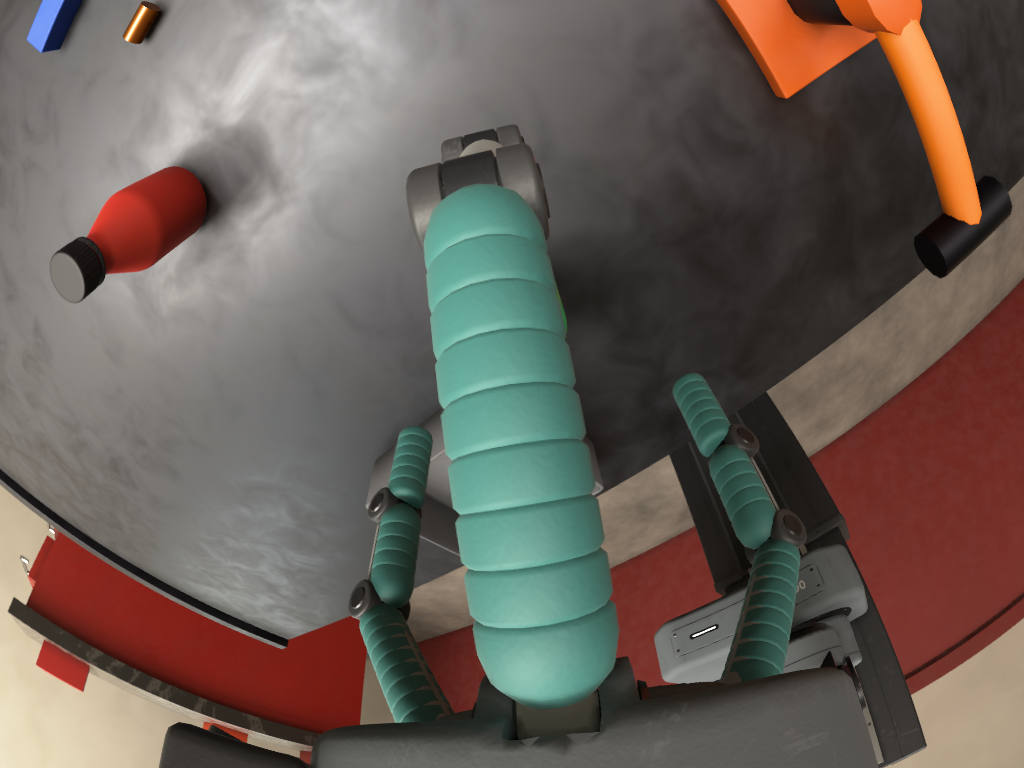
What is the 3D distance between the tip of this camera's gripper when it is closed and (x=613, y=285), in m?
0.187

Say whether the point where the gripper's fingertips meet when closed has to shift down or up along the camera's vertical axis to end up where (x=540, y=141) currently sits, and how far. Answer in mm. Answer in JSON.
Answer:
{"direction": "up", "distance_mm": 144}

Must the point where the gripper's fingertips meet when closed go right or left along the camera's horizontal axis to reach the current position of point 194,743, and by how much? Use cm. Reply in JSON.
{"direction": "left", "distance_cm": 5.2}

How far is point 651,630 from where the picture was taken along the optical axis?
1937mm

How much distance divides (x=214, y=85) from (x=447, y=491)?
1.434ft

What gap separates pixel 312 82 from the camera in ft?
0.751

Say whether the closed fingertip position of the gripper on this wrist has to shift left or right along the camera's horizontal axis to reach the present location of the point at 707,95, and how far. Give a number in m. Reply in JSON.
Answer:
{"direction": "right", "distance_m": 0.124}

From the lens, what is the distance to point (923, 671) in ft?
3.015

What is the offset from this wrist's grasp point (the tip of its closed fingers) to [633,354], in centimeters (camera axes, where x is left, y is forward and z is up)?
(-9.5, 20.5, 1.0)

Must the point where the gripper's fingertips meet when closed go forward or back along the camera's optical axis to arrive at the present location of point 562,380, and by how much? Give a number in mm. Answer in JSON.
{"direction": "back", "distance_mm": 127}

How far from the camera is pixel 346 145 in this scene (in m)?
0.260

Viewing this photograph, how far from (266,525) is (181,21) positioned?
22.42 inches

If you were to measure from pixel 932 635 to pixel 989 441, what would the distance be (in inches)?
33.86

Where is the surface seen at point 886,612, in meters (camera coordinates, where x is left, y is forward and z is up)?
(-1.485, 1.194, -0.906)

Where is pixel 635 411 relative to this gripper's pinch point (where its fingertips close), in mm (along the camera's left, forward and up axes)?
(-109, 248, -42)

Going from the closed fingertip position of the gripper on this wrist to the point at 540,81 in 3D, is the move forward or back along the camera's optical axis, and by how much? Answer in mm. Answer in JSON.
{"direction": "forward", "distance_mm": 67}

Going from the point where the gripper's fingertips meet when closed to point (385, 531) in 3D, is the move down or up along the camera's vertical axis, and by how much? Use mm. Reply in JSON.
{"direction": "down", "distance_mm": 69}

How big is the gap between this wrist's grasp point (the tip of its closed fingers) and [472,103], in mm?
183

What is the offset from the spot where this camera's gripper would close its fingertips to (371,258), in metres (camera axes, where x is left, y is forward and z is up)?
(0.113, 0.139, 0.077)

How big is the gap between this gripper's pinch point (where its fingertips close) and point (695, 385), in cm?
6.9
